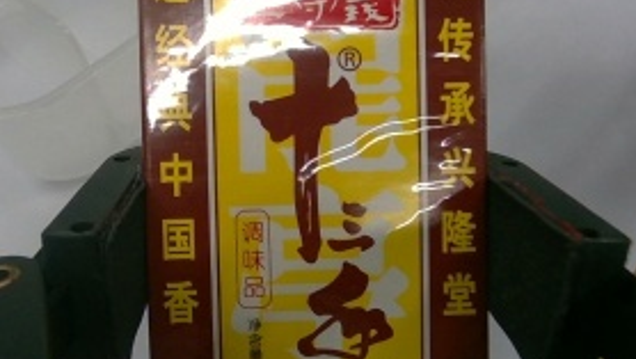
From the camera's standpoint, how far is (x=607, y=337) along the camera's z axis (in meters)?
0.071

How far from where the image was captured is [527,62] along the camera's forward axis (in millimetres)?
226

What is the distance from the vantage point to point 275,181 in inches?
2.95

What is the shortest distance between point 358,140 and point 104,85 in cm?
11.0

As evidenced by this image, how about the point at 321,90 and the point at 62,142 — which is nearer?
the point at 321,90

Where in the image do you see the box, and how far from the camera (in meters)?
[314, 142], 0.075 meters

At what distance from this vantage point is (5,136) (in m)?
0.144

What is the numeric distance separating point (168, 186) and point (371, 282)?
0.034 metres

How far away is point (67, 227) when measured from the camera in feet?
0.202

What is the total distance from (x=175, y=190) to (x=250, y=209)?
0.012 metres

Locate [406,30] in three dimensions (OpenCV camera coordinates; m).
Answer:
(0.013, -0.022, 0.075)

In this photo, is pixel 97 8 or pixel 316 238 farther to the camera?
pixel 97 8

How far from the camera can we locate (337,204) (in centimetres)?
7.6

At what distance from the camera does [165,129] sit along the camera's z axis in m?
0.072

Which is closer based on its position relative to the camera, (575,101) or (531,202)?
(531,202)

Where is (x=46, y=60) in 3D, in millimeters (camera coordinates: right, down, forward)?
(-122, -53, 209)

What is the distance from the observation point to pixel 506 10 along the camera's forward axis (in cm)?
24.7
